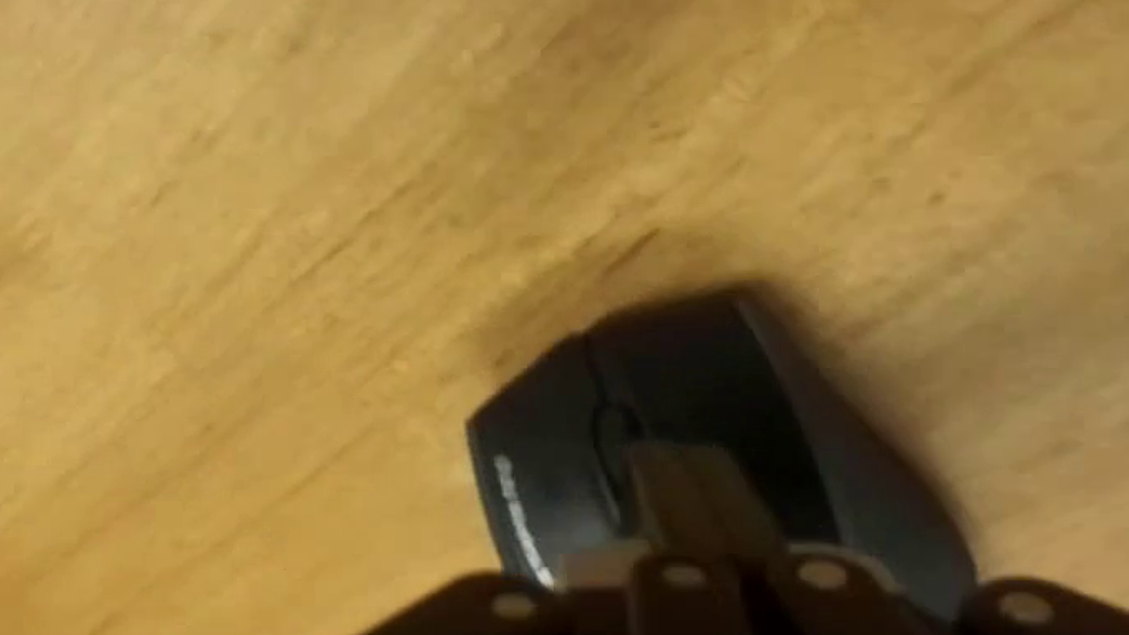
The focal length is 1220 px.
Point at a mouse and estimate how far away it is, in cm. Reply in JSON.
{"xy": [687, 370], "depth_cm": 18.8}
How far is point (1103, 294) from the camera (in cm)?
19.1
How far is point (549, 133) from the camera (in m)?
0.195
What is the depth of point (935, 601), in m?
0.197
